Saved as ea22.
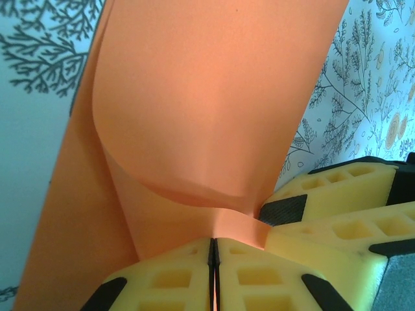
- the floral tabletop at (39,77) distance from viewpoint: 5.3 centimeters
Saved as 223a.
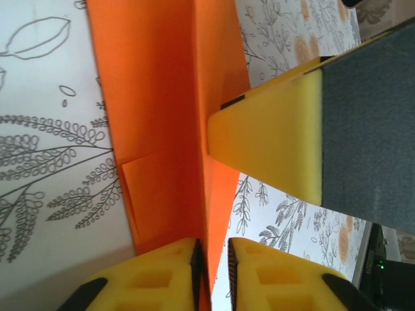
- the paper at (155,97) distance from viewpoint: 9.6 centimeters
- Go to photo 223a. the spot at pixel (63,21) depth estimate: 7.5 centimeters
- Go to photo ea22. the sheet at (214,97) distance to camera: 8.6 centimeters
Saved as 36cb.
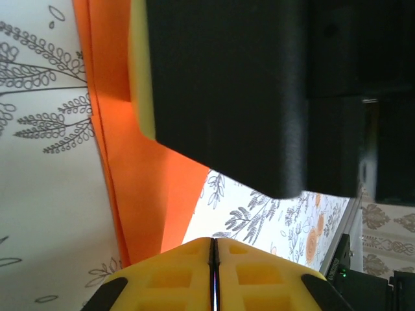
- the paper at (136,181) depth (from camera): 9.6 centimeters
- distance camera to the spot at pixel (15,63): 6.6 centimeters
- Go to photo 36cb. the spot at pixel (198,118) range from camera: 5.6 centimeters
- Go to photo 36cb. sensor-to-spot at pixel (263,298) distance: 5.7 centimeters
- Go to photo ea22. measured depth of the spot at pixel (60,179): 6.0 centimeters
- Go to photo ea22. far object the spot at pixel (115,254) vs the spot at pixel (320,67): the spot at pixel (320,67)
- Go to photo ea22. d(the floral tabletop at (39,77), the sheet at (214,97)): 5.0 centimeters
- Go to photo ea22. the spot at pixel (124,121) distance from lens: 6.7 centimeters
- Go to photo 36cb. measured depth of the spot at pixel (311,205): 28.1 centimeters
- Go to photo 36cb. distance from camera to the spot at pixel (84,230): 8.1 centimeters
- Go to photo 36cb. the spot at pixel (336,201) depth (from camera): 38.3 centimeters
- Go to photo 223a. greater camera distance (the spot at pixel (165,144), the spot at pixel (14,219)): the spot at pixel (165,144)
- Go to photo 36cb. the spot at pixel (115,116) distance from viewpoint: 8.8 centimeters
